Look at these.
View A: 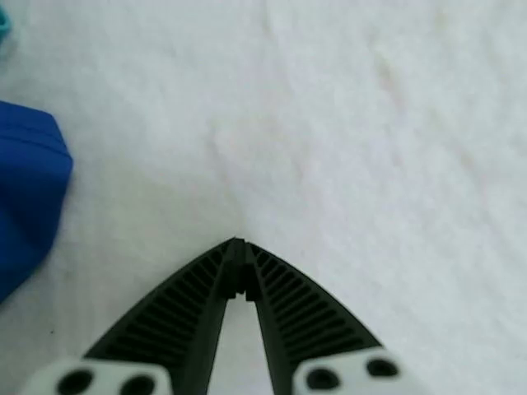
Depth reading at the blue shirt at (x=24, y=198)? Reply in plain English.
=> I'd say 10.7 cm.
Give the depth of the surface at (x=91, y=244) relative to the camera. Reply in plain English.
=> I'd estimate 12.6 cm.
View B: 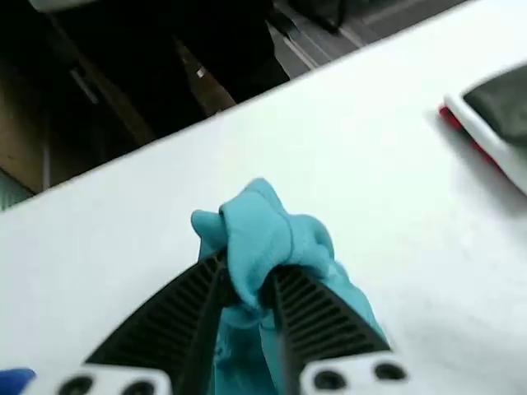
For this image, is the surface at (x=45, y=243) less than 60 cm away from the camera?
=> Yes
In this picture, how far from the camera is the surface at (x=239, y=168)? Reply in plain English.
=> It's about 40.4 cm away.
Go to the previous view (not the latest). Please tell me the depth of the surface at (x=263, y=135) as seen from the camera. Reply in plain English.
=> The depth is 11.8 cm.
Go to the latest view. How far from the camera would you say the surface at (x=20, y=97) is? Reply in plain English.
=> 150.6 cm or so.
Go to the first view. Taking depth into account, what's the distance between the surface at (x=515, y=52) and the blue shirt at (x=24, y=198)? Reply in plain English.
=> Approximately 15.0 cm.
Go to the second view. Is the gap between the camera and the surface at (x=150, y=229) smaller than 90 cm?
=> Yes
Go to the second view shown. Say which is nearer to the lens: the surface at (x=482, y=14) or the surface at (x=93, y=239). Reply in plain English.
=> Pretty sure it's the surface at (x=93, y=239).
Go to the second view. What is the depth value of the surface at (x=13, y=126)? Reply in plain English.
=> Somewhere near 133.3 cm.
